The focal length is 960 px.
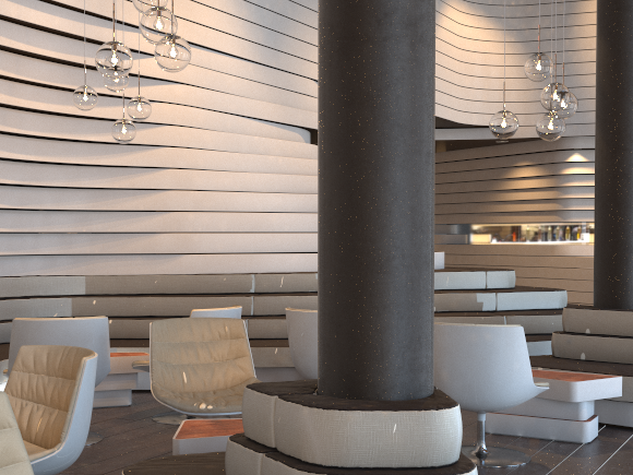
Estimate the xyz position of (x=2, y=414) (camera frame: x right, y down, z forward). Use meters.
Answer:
(-0.93, 0.52, 2.76)

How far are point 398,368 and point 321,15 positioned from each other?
115 cm

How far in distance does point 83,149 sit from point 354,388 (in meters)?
5.06

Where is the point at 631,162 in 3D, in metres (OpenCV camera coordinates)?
(2.16, -0.51, 6.95)

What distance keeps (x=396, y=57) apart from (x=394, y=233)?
54cm

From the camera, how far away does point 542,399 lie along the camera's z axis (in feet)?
19.5

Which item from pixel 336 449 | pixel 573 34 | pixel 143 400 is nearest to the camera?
pixel 336 449

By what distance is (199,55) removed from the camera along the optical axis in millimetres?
8360

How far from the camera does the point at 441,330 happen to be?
205 inches

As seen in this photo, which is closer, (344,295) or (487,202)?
(344,295)

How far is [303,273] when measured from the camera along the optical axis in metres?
8.35

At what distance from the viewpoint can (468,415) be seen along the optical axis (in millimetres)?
6694

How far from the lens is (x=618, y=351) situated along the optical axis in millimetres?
6756

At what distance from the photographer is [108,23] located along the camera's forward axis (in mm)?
7285

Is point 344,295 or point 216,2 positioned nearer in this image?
point 344,295

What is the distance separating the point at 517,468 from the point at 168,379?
6.27 ft

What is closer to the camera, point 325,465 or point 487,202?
point 325,465

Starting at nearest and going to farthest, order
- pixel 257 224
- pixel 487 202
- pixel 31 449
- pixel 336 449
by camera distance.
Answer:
1. pixel 336 449
2. pixel 31 449
3. pixel 257 224
4. pixel 487 202

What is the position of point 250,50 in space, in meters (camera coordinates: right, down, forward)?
(-0.63, -1.75, 9.09)

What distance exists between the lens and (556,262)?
15.7 metres

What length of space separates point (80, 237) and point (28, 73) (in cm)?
157

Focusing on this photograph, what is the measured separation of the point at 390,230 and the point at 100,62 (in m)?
1.82

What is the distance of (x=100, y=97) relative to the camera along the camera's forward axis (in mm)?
7490
